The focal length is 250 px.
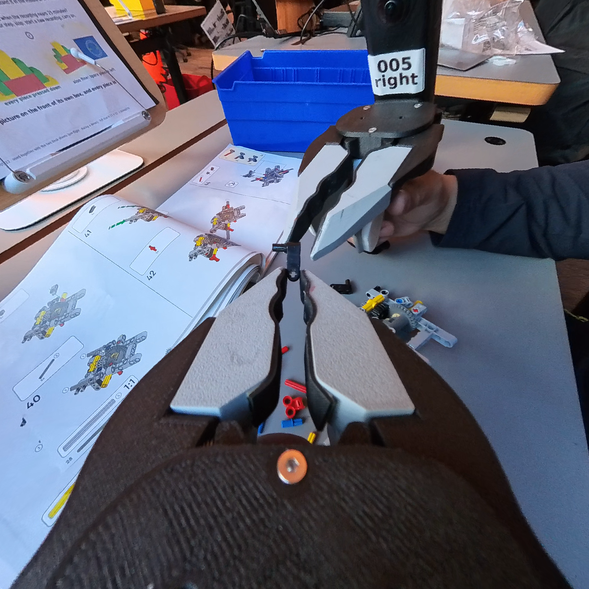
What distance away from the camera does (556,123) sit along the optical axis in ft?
2.409

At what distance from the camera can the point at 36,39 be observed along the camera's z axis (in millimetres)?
290

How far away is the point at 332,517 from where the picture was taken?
0.043 metres

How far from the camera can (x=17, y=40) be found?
0.907 feet

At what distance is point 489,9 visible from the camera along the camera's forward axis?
1.567 ft

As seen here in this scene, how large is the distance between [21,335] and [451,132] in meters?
0.703

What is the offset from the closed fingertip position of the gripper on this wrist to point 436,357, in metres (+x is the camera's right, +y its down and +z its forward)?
(0.122, 0.069, 0.061)

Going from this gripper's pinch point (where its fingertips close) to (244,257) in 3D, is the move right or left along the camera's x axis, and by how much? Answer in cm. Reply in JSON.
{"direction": "left", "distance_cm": 4.9}

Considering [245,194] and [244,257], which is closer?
[244,257]

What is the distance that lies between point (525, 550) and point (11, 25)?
54.4cm

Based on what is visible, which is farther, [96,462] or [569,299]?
[569,299]

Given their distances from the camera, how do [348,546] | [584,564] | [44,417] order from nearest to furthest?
[348,546]
[584,564]
[44,417]

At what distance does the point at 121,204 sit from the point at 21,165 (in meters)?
0.116

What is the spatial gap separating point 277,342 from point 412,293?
21.3cm

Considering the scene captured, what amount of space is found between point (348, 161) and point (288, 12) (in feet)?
3.068

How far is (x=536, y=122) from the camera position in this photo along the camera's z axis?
0.755m

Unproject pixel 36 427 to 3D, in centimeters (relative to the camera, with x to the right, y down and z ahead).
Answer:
(-19.3, 9.9, 18.5)

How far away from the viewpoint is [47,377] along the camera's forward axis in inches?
8.11

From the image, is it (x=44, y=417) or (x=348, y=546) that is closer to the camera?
(x=348, y=546)

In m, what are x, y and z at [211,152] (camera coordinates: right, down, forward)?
(-0.153, -0.262, 0.455)

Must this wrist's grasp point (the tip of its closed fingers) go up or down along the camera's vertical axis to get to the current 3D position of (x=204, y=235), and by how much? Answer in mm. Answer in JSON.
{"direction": "up", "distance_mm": 46}

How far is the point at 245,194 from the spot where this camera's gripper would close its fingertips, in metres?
0.255

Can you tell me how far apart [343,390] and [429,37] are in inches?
8.62

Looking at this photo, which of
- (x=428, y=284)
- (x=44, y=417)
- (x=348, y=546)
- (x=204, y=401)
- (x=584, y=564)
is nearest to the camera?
(x=348, y=546)

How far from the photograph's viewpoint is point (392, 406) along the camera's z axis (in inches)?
2.56

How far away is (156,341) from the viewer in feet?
0.701

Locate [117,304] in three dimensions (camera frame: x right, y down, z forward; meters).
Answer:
(-0.166, 0.009, 0.231)
